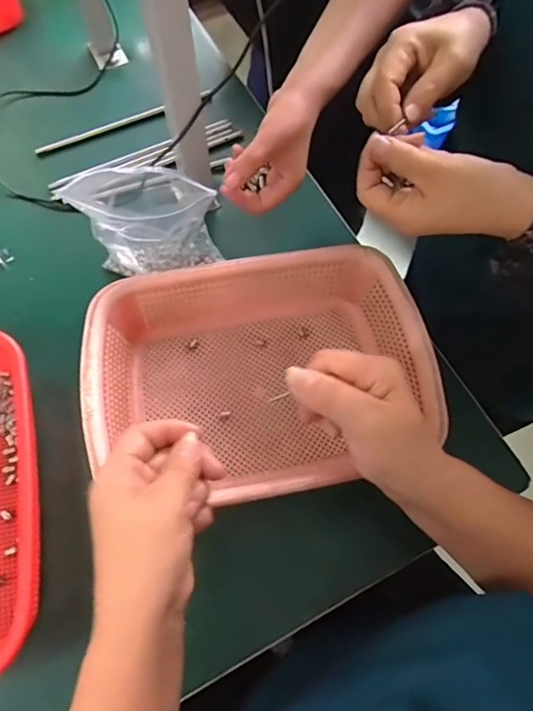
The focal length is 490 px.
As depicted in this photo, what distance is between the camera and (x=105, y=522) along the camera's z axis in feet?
0.906

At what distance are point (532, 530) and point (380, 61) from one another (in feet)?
1.183

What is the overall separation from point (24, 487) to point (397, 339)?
348mm

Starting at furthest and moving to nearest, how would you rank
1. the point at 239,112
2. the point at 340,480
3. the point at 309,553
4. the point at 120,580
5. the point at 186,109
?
the point at 239,112
the point at 309,553
the point at 186,109
the point at 340,480
the point at 120,580

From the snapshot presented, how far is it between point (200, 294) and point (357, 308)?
0.164 meters

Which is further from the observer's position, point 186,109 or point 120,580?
point 186,109

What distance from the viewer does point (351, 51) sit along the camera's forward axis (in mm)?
456

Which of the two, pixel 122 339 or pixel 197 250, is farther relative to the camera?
pixel 197 250

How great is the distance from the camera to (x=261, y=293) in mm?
499

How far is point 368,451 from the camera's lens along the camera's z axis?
12.21 inches

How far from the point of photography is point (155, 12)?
1.236 ft

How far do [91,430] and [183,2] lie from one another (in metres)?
0.338

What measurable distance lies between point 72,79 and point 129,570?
0.694 metres

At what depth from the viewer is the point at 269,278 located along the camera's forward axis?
488mm

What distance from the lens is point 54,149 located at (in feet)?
2.090

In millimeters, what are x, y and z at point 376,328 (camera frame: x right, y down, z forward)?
(112, -27, 501)

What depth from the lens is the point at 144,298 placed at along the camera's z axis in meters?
0.473

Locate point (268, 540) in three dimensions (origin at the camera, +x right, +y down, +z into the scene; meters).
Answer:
(0.002, 0.232, 0.612)

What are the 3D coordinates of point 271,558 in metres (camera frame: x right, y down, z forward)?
(0.006, 0.252, 0.608)

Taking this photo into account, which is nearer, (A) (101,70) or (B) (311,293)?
(B) (311,293)

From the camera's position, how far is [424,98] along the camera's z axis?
362mm

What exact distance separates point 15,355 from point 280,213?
0.389m

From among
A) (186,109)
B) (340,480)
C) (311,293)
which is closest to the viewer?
(340,480)
